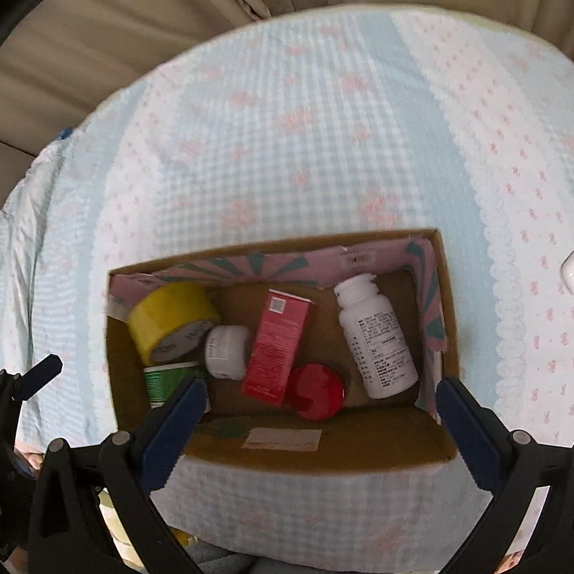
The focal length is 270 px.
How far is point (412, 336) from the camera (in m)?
0.249
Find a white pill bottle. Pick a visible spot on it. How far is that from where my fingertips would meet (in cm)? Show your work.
Where the fingertips would meet: at (321, 374), depth ~ 12.9 cm
White pill bottle: at (368, 321), depth ~ 21.7 cm
Forward = object depth - fingertip depth = 21.7 - 12.9 = 8.8 cm
Right of the fingertips ~ 3.9 cm
Down from the fingertips ~ -1.9 cm
Distance = sqrt(forward**2 + right**2 + down**2) = sqrt(8.8**2 + 3.9**2 + (-1.9)**2) = 9.8 cm
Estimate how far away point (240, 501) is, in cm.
25.7
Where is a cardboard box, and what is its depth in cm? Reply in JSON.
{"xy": [388, 433], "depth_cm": 19.3}
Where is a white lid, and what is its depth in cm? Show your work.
Location: (349, 292)
Opposite edges: (337, 298), (371, 282)
Apparent size = sqrt((371 - 337)**2 + (298 - 282)**2) = 38 px
Actual size ~ 3.3 cm
Depth = focal length * actual size / apparent size = 270 * 3.3 / 38 = 23.4 cm
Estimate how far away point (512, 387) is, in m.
0.225
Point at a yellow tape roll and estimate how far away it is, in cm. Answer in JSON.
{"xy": [168, 323], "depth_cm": 21.4}
